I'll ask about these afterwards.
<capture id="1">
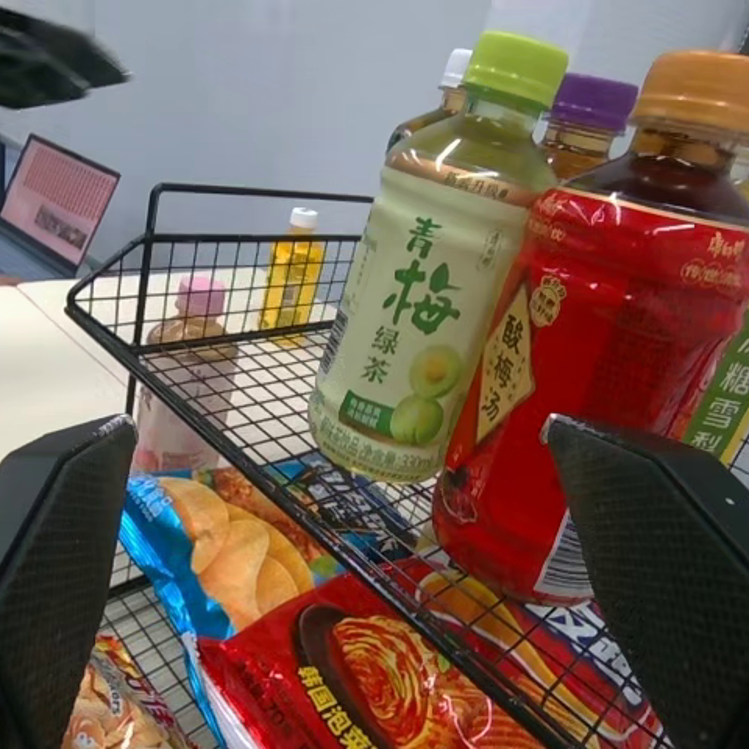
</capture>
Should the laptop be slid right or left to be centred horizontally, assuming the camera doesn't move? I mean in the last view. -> Right
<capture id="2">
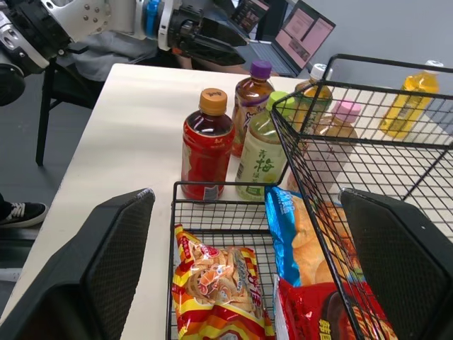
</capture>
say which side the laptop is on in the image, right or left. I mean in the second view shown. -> Right
